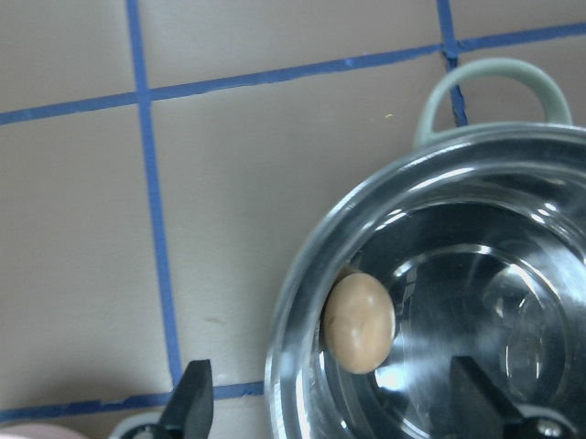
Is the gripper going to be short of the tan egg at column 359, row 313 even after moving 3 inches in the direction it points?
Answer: yep
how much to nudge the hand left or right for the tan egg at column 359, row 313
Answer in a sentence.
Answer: To be in line with the tan egg at column 359, row 313, the fingertips should slide 1.0 inches to the right.
